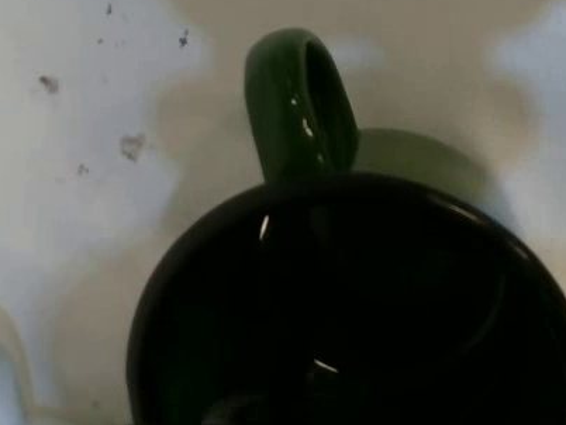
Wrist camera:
please estimate depth for point [251, 4]
22.3 centimeters
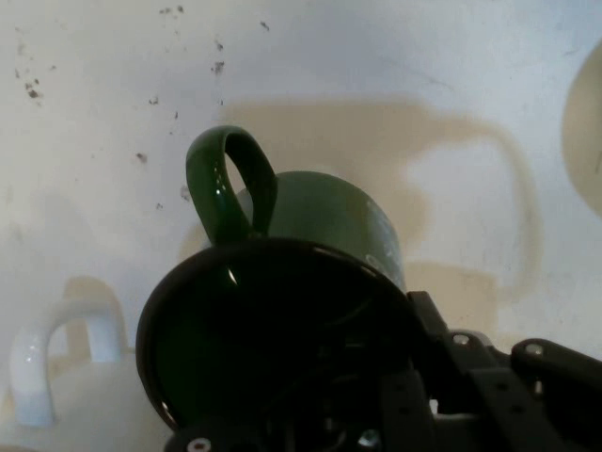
please estimate depth for point [419, 42]
24.9 centimeters
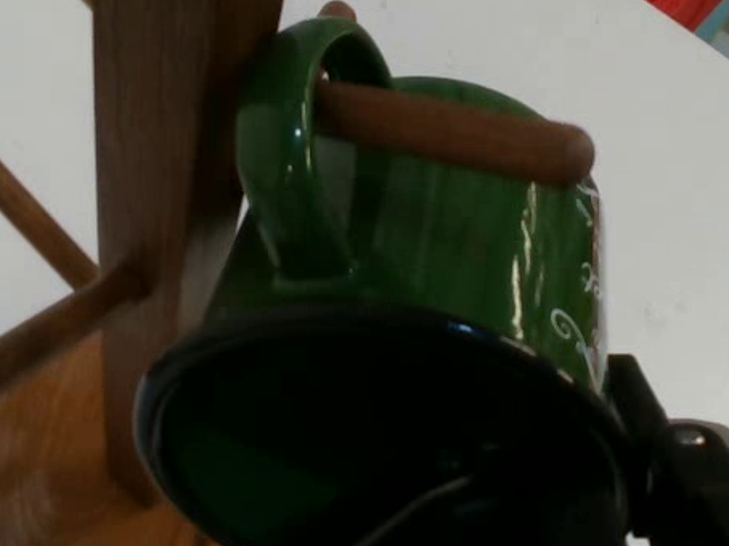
please estimate depth for point [98, 342]
40.8 centimeters
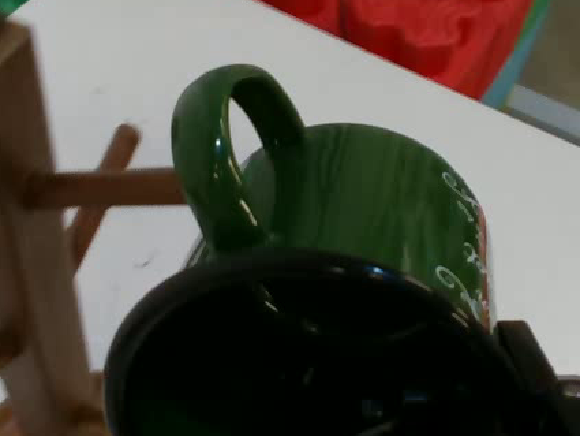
please estimate depth for the wooden mug tree at [6, 252]
22.9 centimeters
